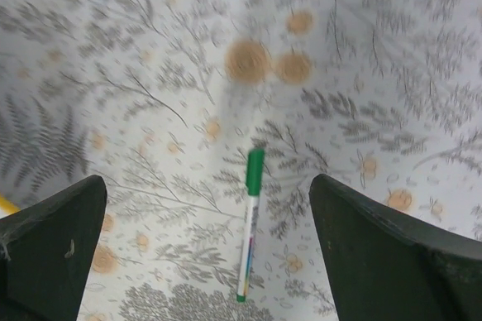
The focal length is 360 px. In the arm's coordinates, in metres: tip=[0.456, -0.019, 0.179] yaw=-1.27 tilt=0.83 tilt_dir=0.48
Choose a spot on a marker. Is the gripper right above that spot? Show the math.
Marker: pixel (250, 221)
Spot straight below the gripper: (249, 146)
Error right in the picture ≈ 0.001 m
Error up in the picture ≈ -0.068 m
Picture right, in the arm's axes = (cos(yaw), sin(yaw)) = (cos(-1.27), sin(-1.27)) = (0.296, -0.955)
Picture up, in the arm's axes = (-sin(yaw), cos(yaw)) = (0.955, 0.296)
Move = error right × picture right + error up × picture up = 0.001 × (0.296, -0.955) + (-0.068) × (0.955, 0.296) = (-0.065, -0.021) m
Goal = tip + move = (0.456, -0.019) + (-0.065, -0.021) = (0.391, -0.040) m
Length of the move = √((-0.065)² + (-0.021)²) = 0.068 m
Lined up (within 0.02 m)? 0.068 ≥ 0.02, so no
